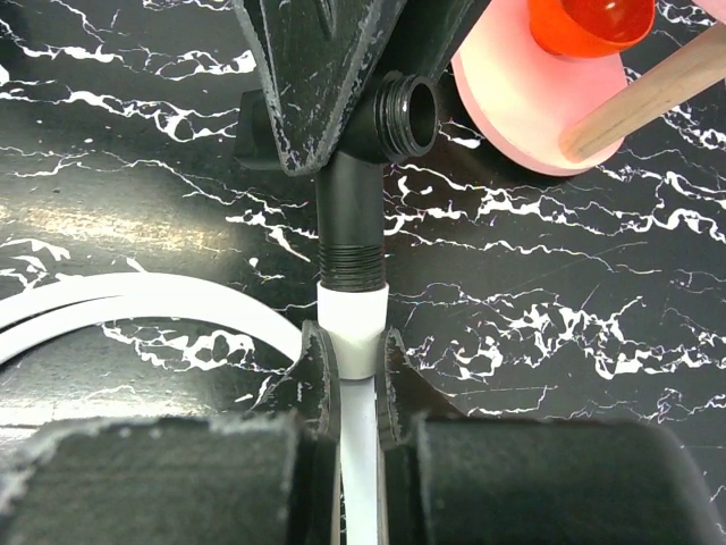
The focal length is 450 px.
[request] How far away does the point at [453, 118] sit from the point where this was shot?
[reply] about 38.4 cm
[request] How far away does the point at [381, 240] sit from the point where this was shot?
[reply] about 13.3 cm
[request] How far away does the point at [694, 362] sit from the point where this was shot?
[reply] about 41.1 cm
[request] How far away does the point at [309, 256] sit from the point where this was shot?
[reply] about 32.1 cm
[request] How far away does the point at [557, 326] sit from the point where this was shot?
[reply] about 37.3 cm
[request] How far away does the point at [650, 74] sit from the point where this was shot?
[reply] about 29.4 cm
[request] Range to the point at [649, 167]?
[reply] about 44.6 cm
